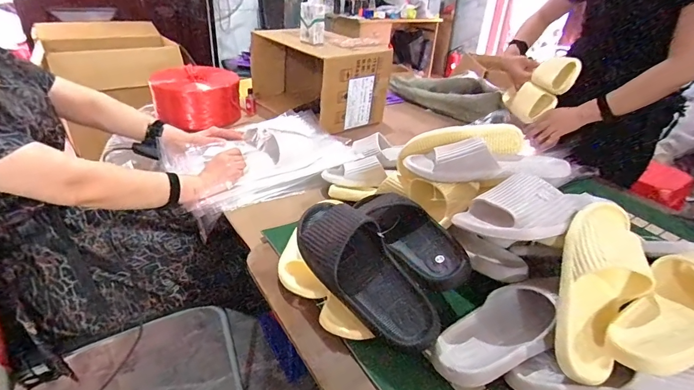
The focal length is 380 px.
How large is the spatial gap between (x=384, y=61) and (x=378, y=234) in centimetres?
79.8

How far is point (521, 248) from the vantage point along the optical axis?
2.066 ft

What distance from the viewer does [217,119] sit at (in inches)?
46.91

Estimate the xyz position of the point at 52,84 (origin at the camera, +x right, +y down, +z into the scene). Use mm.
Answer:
(-632, -237, 825)

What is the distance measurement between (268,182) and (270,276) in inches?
12.17

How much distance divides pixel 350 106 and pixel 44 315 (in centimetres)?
89.0

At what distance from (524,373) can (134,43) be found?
2653 millimetres

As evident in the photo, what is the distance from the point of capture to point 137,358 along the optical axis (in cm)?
118.3

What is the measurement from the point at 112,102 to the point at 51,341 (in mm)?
519

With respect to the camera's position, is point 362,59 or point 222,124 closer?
point 362,59

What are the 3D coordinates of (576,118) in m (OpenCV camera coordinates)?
(0.625, -0.209, 1.046)

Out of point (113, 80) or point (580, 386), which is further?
point (113, 80)

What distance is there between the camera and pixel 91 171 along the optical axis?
67.3 centimetres

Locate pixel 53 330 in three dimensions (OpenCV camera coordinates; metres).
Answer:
(-0.558, 0.257, 0.729)

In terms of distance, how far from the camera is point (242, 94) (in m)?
1.26

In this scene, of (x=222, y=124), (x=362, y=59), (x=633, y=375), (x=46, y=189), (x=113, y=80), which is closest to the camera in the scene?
(x=633, y=375)

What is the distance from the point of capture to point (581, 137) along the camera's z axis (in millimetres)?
1045

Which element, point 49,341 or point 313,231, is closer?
point 313,231

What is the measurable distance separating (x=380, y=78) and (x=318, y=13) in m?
0.27

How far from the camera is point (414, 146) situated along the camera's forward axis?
752 millimetres

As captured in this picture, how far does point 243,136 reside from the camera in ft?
3.31

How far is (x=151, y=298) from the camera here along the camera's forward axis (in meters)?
0.79

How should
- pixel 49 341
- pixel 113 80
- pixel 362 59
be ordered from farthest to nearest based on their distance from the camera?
pixel 113 80
pixel 362 59
pixel 49 341
